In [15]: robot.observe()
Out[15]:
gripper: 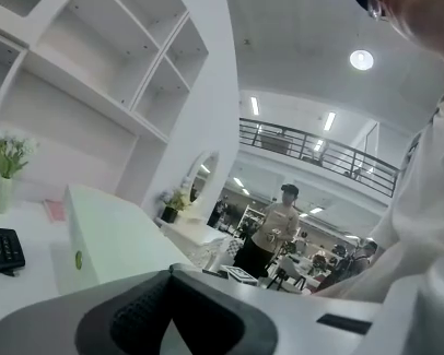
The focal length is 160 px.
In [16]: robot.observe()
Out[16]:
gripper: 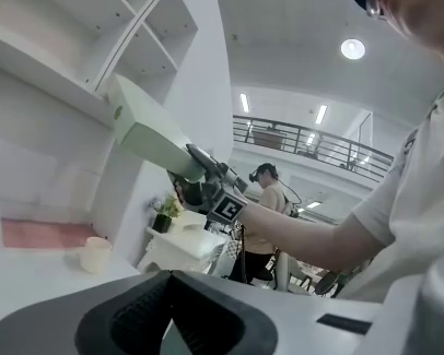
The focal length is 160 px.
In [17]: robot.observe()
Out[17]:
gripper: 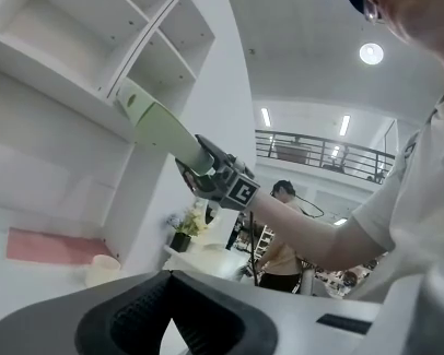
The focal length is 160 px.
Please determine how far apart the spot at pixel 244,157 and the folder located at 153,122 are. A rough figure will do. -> 1.8 m
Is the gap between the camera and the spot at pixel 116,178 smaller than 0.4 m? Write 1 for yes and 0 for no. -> 0
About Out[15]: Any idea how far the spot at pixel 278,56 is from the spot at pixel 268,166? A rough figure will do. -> 3.0 m
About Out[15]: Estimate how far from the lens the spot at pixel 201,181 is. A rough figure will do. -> 2.0 m
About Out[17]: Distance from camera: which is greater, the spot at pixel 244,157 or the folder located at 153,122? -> The spot at pixel 244,157
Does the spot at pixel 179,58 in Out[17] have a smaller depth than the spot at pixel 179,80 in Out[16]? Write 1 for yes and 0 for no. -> 1
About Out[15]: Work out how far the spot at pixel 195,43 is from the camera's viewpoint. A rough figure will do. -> 0.8 m
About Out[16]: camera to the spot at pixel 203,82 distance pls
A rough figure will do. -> 1.3 m
